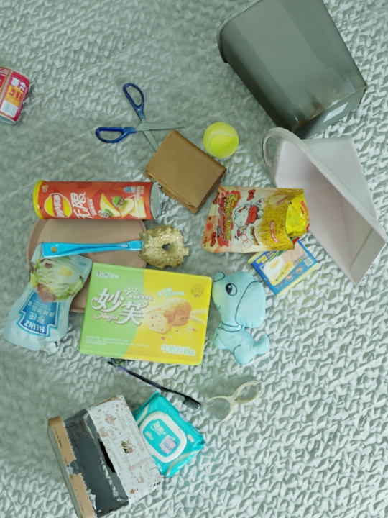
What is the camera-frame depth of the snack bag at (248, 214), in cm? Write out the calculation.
Opposite edges: (207, 218), (309, 222)
Actual span parallel to the image plane ≈ 18.1 cm
Span in pixels = √((309 - 207)² + (222 - 218)²) = 102 px
Focal length ≈ 660 px
Depth = focal length × actual span / span in pixels = 660 × 18.1 / 102 = 117.1 cm
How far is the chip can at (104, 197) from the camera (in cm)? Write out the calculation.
Opposite edges: (32, 200), (160, 201)
Actual span parallel to the image plane ≈ 23.0 cm
Span in pixels = √((160 - 32)² + (201 - 200)²) = 128 px
Depth = focal length × actual span / span in pixels = 660 × 23.0 / 128 = 118.6 cm
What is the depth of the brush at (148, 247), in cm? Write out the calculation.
Opposite edges: (32, 263), (183, 242)
Actual span parallel to the image plane ≈ 26.8 cm
Span in pixels = √((183 - 32)² + (263 - 242)²) = 152 px
Depth = focal length × actual span / span in pixels = 660 × 26.8 / 152 = 116.4 cm
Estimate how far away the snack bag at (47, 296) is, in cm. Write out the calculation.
Opposite edges: (56, 243), (15, 344)
Actual span parallel to the image plane ≈ 19.5 cm
Span in pixels = √((56 - 15)² + (344 - 243)²) = 109 px
Depth = focal length × actual span / span in pixels = 660 × 19.5 / 109 = 118.1 cm
